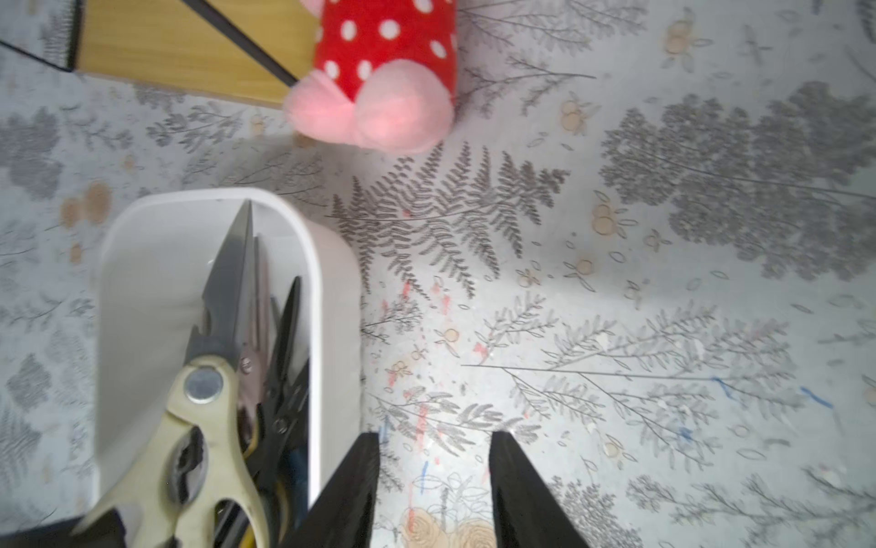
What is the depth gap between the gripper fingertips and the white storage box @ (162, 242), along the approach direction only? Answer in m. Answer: 0.139 meters
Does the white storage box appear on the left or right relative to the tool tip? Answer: left
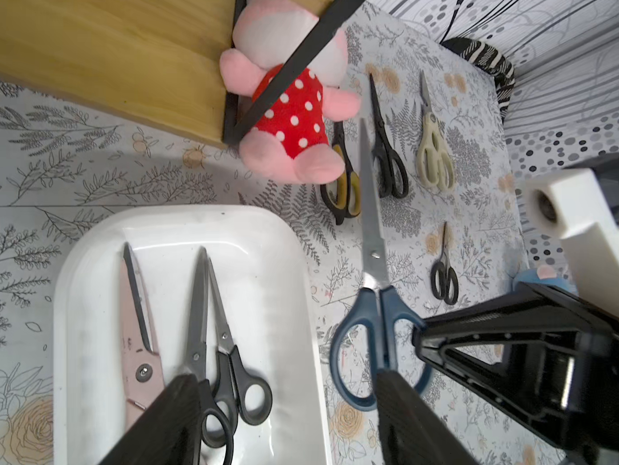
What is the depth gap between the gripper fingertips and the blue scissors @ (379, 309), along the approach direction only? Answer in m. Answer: 0.084 meters
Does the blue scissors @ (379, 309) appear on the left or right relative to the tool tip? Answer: right
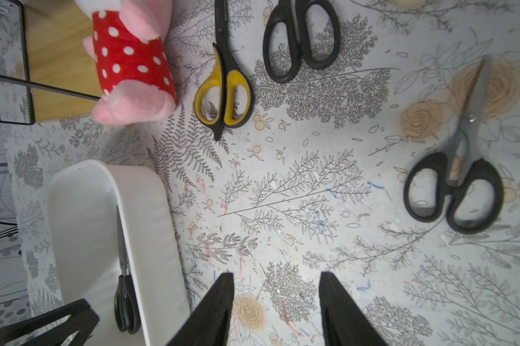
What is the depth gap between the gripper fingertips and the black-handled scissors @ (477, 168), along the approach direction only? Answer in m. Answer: 0.066 meters
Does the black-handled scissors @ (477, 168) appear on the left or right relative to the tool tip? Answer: right
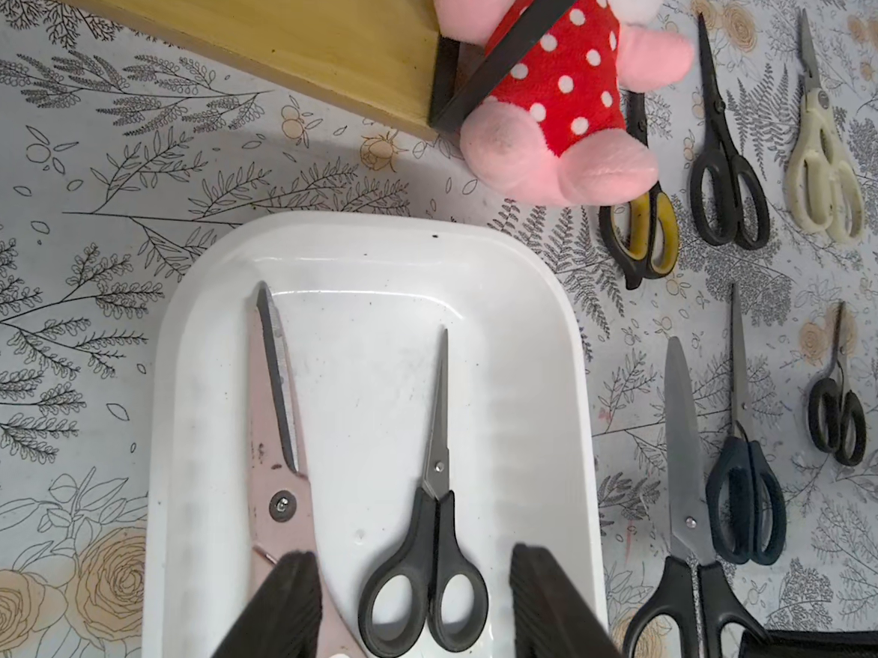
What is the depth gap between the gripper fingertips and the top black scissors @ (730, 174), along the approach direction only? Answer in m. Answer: 0.301 meters
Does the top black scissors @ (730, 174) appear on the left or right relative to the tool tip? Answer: right
